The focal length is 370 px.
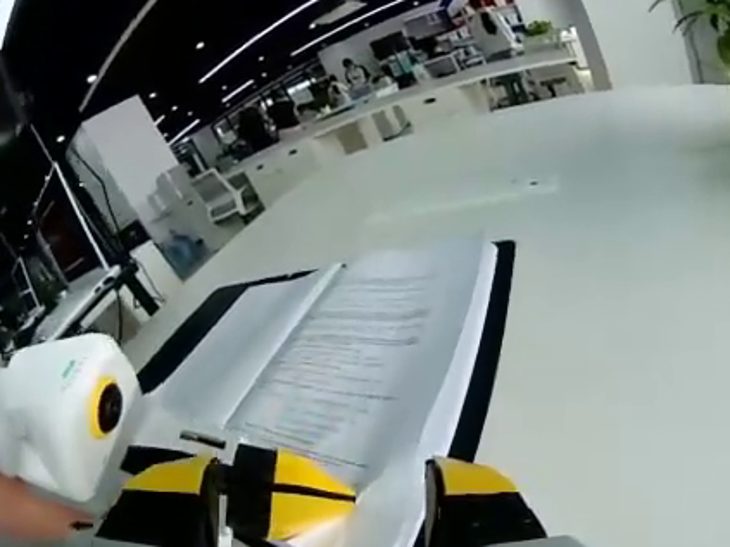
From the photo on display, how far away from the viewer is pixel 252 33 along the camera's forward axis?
447.6 centimetres

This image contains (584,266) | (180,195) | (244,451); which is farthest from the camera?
(180,195)

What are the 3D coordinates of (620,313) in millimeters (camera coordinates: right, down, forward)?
(182, 23, 210)

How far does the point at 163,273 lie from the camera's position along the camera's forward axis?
1917mm

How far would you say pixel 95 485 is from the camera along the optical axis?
100mm

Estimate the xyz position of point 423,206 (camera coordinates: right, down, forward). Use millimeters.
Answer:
(85, -97, 514)

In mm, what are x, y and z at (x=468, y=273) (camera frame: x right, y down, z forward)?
(94, -1, 320)

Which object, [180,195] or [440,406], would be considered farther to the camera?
[180,195]

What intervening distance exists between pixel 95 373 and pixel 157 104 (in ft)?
19.541

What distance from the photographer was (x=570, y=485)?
137 millimetres

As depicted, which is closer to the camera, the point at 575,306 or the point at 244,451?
the point at 244,451

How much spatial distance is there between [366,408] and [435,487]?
149 mm

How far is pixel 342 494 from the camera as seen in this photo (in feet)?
0.549

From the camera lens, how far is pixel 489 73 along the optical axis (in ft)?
6.518

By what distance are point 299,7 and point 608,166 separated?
5.639 metres

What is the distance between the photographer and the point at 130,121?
379.8 centimetres

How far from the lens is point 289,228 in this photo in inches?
28.12

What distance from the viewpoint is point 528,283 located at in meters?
0.280

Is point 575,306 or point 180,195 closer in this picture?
point 575,306

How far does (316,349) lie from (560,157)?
1.459 ft

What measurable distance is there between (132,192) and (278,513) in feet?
15.201

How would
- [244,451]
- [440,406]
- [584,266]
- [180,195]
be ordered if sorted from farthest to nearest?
[180,195] > [584,266] > [440,406] > [244,451]

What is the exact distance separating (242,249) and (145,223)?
3884 mm
